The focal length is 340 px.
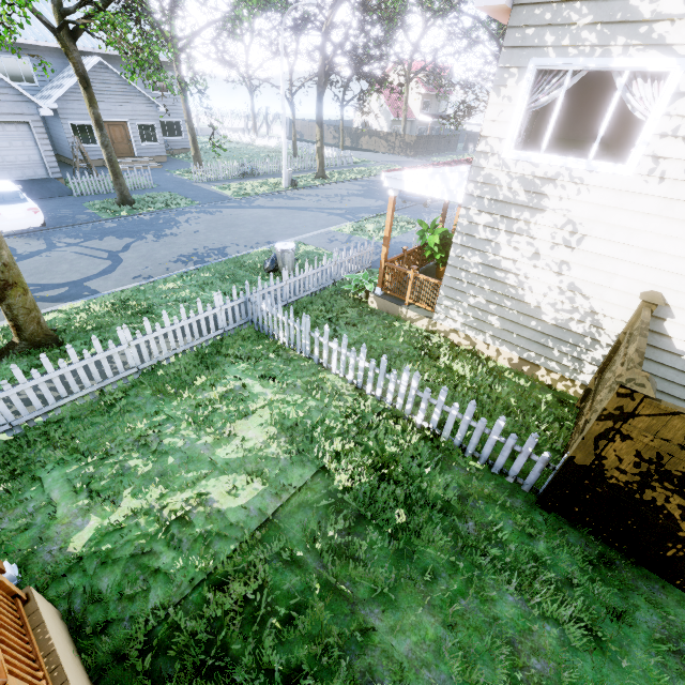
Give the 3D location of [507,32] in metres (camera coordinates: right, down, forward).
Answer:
(2.66, -4.98, 5.50)

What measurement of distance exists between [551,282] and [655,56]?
11.0 feet

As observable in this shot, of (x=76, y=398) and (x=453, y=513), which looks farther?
(x=76, y=398)

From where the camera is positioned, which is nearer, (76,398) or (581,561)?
(581,561)

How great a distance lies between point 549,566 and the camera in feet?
14.6

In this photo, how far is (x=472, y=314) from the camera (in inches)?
310

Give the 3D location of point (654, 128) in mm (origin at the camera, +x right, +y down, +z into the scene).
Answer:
(4469, -3059, 4906)

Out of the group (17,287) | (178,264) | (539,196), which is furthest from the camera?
(178,264)

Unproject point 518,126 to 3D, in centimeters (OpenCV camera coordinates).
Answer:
(305, -374, 593)

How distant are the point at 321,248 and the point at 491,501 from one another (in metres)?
10.9

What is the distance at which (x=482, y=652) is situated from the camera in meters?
3.65

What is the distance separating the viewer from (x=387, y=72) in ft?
150

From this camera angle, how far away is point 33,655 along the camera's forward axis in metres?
2.75

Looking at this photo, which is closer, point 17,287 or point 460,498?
point 460,498

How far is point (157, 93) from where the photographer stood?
1033 inches

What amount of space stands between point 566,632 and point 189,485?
502 cm

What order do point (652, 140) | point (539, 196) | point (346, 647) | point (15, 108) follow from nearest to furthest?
point (346, 647)
point (652, 140)
point (539, 196)
point (15, 108)

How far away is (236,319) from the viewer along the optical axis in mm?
8336

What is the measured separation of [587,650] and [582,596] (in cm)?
60

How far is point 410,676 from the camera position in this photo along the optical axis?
3498 millimetres

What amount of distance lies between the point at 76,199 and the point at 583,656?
22.9 meters

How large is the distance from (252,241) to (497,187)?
1014cm

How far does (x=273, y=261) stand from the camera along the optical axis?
11.3 m
